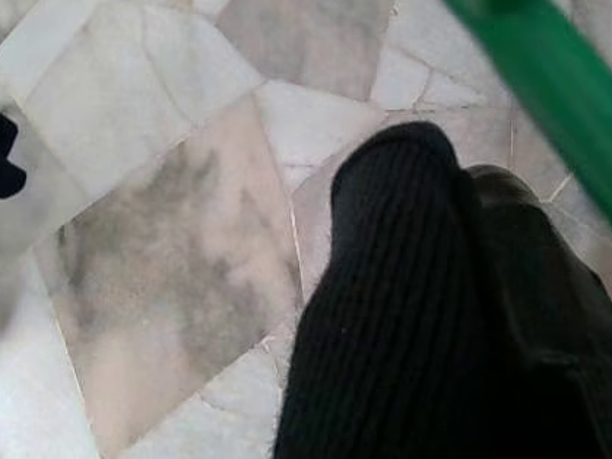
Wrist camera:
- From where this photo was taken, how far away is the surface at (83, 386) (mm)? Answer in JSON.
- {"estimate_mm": 764}
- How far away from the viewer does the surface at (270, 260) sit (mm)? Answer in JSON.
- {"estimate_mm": 781}
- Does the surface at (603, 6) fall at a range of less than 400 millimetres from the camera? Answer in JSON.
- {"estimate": false}
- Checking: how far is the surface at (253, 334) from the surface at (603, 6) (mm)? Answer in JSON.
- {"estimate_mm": 693}
